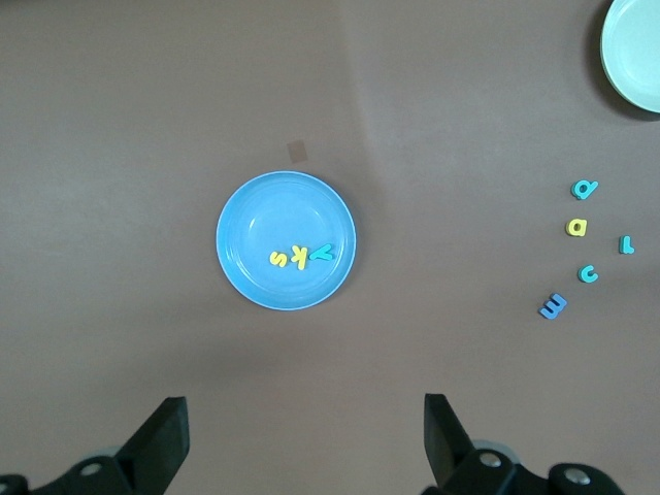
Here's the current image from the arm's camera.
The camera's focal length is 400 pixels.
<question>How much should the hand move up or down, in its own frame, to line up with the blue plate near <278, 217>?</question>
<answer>Move 7.6 cm up.</answer>
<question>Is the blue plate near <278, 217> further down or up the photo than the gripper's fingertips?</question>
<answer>The blue plate near <278, 217> is further up in the photo.</answer>
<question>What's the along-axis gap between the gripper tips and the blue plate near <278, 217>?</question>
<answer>The blue plate near <278, 217> is 42.7 cm ahead.</answer>
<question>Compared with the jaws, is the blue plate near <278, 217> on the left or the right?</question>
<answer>Pretty sure it's left.</answer>
